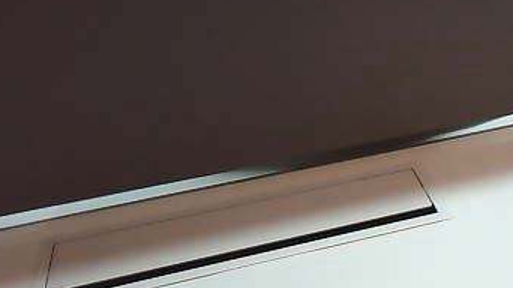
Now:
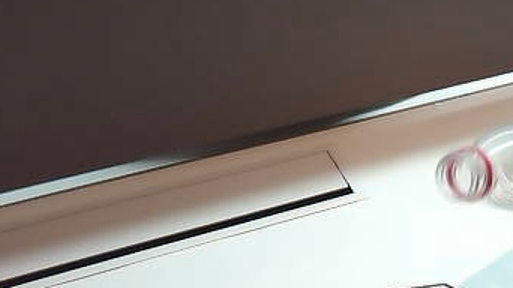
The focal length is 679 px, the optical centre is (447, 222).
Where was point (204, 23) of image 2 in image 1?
[302, 40]
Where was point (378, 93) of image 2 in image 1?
[465, 113]
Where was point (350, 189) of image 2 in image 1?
[434, 208]
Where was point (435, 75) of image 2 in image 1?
out of view
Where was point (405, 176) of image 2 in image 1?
[489, 197]
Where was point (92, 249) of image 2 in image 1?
[184, 255]
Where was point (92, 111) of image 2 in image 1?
[192, 122]
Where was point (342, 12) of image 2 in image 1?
[435, 32]
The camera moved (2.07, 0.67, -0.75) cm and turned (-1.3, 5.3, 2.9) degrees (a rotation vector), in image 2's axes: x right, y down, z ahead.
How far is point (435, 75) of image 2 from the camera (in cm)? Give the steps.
Same point in image 1: out of view, so can't triangulate
Estimated depth ~ 81.2 cm
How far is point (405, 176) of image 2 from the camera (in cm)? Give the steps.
Same point in image 1: (489, 197)
Lens distortion: small
Corrected for the turn = (489, 197) rotated by (1.3, -5.3, -2.9) degrees = (424, 181)
Disparity in x = 424 - 405 = 19 px
Pixels from centre = 424 - 447 = -23 px
Depth = (focal length * move right - pixels from centre * move ahead) / disparity = (679 * 2.07 - (-23) * (-0.75)) / 19 = (1405.53 - 17.25) / 19 = 1388.28 / 19 = 73.1 cm
